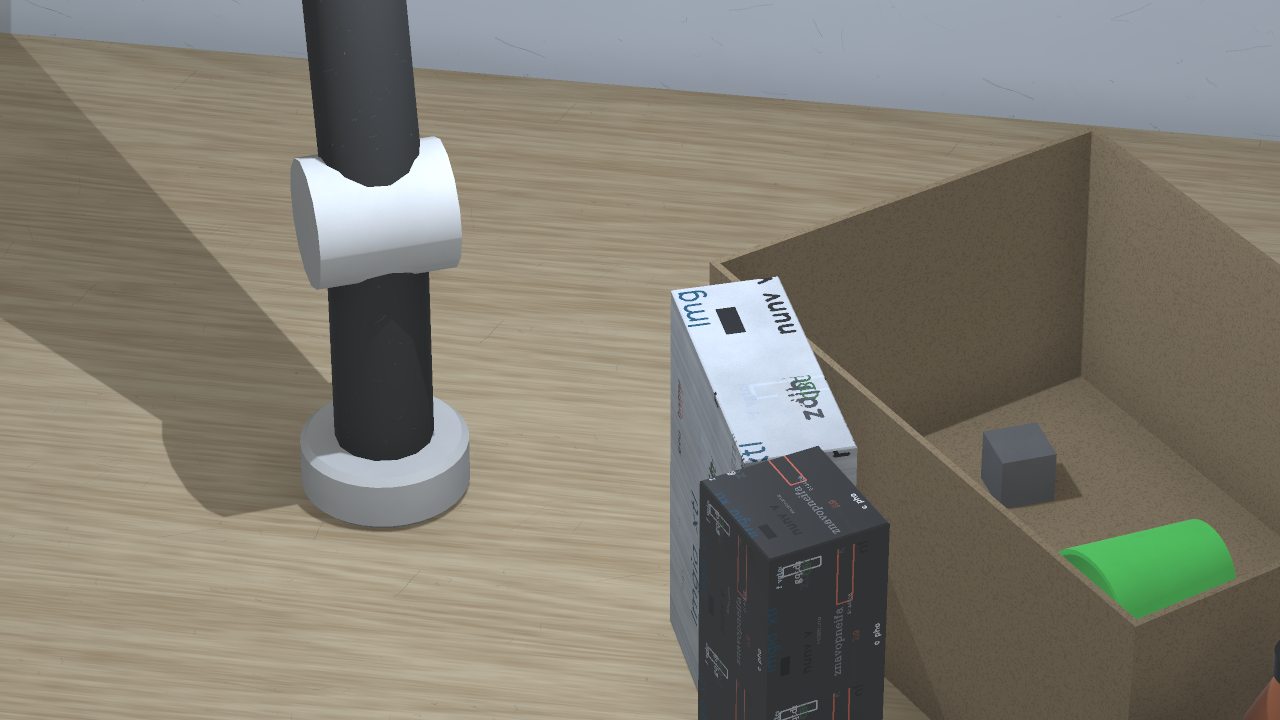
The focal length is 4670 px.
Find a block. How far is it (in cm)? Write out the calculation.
Location: (1018, 465)
Endpoints: (1011, 426), (1025, 504)
Size in pixels = sqrt((1025 - 1011)^2 + (504 - 426)^2) = 79 px
Real size: about 4.5 cm
Distance from the camera = focal length * real size / size in pixels = 4670 * 4.5 / 79 = 266.0 cm
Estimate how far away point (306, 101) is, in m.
2.997
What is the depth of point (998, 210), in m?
2.636
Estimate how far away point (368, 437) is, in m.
2.607
